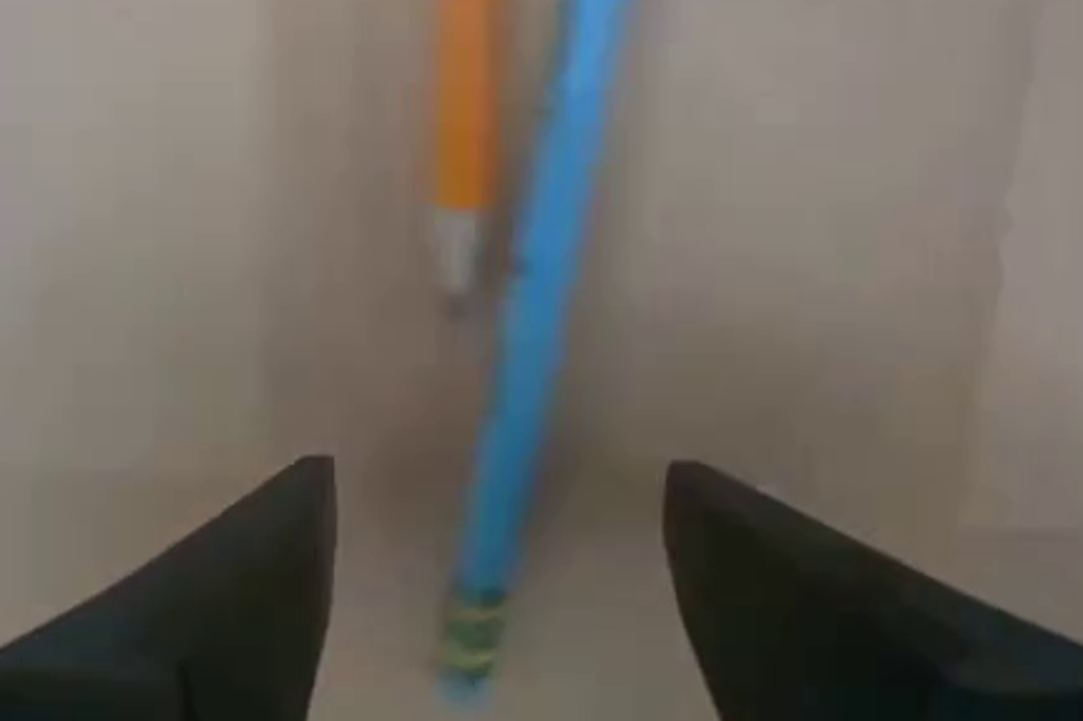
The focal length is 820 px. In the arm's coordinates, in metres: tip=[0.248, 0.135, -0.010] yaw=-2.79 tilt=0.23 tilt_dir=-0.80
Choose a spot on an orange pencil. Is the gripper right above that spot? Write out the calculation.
Orange pencil: at (466, 96)
Going straight down, the gripper lands at: (516, 511)
Error right in the picture ≈ -0.007 m
Error up in the picture ≈ 0.053 m
Picture right, in the arm's axes = (cos(yaw), sin(yaw)) = (cos(-2.79), sin(-2.79)) = (-0.939, -0.344)
Picture up, in the arm's axes = (-sin(yaw), cos(yaw)) = (0.344, -0.939)
Move = error right × picture right + error up × picture up = -0.007 × (-0.939, -0.344) + 0.053 × (0.344, -0.939) = (0.025, -0.047) m
Goal = tip + move = (0.248, 0.135) + (0.025, -0.047) = (0.273, 0.088) m
Distance to move = √(0.025² + (-0.047)²) = 0.053 m
Lined up (within 0.02 m)? 0.053 ≥ 0.02, so no
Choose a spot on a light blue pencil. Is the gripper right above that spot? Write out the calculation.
Light blue pencil: at (541, 300)
Going straight down, the gripper lands at: (516, 511)
Error right in the picture ≈ 0.003 m
Error up in the picture ≈ 0.028 m
Picture right, in the arm's axes = (cos(yaw), sin(yaw)) = (cos(-2.79), sin(-2.79)) = (-0.939, -0.344)
Picture up, in the arm's axes = (-sin(yaw), cos(yaw)) = (0.344, -0.939)
Move = error right × picture right + error up × picture up = 0.003 × (-0.939, -0.344) + 0.028 × (0.344, -0.939) = (0.007, -0.027) m
Goal = tip + move = (0.248, 0.135) + (0.007, -0.027) = (0.255, 0.108) m
Distance to move = √(0.007² + (-0.027)²) = 0.028 m
Lined up (within 0.02 m)? 0.028 ≥ 0.02, so no
